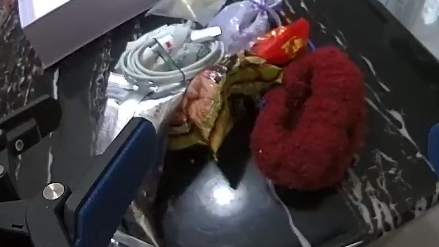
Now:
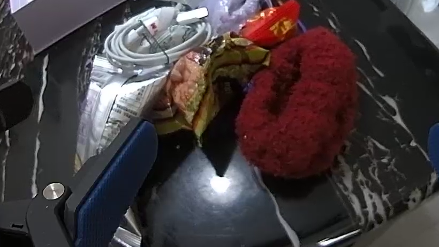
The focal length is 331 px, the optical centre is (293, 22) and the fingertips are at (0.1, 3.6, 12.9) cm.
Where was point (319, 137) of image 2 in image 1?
[331, 151]
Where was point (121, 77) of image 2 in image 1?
[138, 94]
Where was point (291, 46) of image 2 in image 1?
[302, 64]
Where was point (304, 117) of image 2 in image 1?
[317, 133]
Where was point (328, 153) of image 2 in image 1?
[340, 166]
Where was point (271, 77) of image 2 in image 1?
[284, 94]
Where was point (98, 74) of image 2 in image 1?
[114, 91]
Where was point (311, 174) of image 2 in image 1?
[324, 186]
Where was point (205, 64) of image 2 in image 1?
[221, 82]
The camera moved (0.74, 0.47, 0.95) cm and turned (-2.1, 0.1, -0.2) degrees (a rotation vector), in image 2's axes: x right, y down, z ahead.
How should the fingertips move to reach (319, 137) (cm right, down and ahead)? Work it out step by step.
In image 1: (331, 151)
Lens distortion: too large to triangulate
Estimated depth ≈ 17.7 cm
Right of the camera ≈ 1.5 cm
Down from the camera ≈ 6.4 cm
From the fingertips = (right, down, depth) - fingertips = (1.5, 6.4, 17.7) - (0.1, 3.6, 12.9) = (1.4, 2.8, 4.8) cm
Would closing now pinch that exact spot? no
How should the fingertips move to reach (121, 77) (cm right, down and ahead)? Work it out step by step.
In image 1: (138, 94)
Lens distortion: too large to triangulate
Estimated depth ≈ 18.9 cm
Right of the camera ≈ -10.9 cm
Down from the camera ≈ 3.6 cm
From the fingertips = (right, down, depth) - fingertips = (-10.9, 3.6, 18.9) - (0.1, 3.6, 12.9) = (-11.0, 0.0, 6.0) cm
Would closing now pinch that exact spot? no
